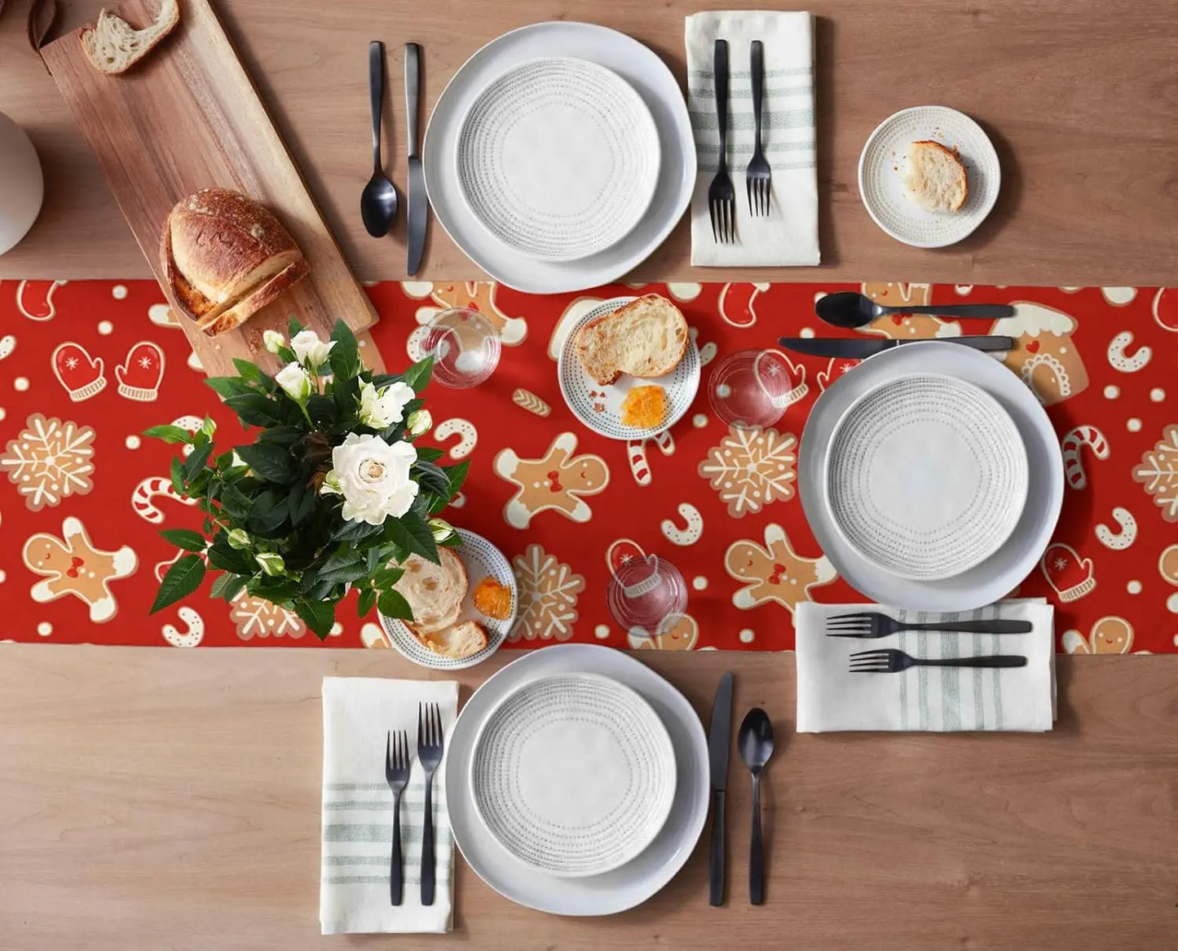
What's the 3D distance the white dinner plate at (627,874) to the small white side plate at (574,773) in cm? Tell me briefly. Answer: Roughly 12cm.
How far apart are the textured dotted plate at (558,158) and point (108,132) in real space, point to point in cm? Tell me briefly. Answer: About 48cm.
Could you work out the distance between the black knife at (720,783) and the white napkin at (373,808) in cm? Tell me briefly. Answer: Just about 36cm.
